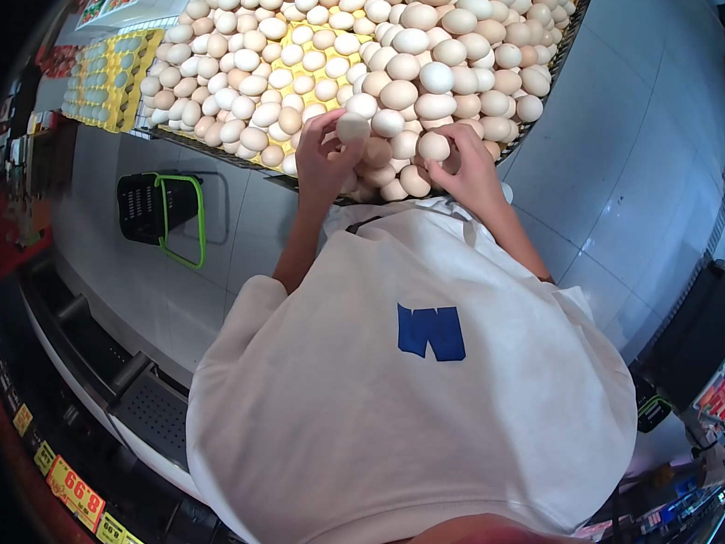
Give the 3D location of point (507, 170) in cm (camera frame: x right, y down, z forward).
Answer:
(65.6, -48.2, 113.7)

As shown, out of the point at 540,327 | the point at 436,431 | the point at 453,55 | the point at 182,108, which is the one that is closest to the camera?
the point at 436,431

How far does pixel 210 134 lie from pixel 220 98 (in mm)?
74

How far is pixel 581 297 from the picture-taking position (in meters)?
0.307

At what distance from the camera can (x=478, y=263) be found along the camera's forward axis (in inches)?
9.99

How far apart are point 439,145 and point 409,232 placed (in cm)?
12.5

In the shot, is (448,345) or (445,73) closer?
(448,345)

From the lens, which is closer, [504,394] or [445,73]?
[504,394]

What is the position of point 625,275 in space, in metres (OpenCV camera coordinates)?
(1.587, 0.007, 1.175)

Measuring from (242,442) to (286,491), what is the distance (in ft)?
0.146

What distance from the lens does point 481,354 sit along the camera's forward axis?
7.34 inches

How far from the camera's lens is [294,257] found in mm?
382

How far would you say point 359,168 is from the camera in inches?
16.94

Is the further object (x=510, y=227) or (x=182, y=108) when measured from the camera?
(x=182, y=108)

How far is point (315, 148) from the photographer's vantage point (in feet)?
1.027

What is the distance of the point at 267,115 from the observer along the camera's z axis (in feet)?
1.382

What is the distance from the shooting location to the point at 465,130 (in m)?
0.291

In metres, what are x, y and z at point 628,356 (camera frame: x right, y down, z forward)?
(2.020, 0.653, 1.383)

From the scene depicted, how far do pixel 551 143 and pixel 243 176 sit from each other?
1.560 meters

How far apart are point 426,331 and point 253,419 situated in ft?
0.466

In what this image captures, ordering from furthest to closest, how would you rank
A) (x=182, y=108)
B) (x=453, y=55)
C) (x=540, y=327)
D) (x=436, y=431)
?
(x=182, y=108) > (x=453, y=55) > (x=540, y=327) > (x=436, y=431)

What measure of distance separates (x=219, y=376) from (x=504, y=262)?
0.927 feet

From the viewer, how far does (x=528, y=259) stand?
13.07 inches
